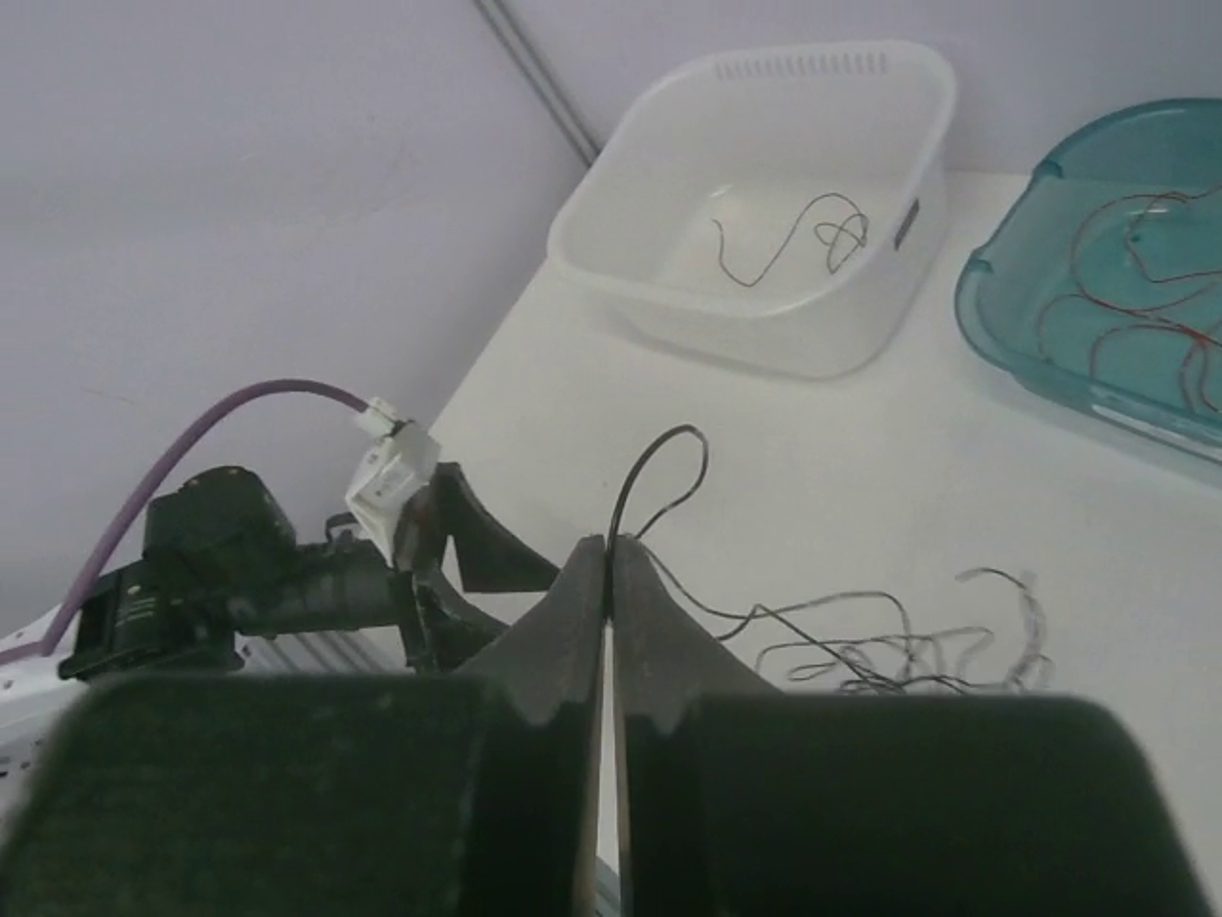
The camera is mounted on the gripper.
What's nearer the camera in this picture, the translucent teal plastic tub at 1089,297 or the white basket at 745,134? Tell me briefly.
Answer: The translucent teal plastic tub is in front.
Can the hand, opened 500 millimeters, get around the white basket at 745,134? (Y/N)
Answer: Y
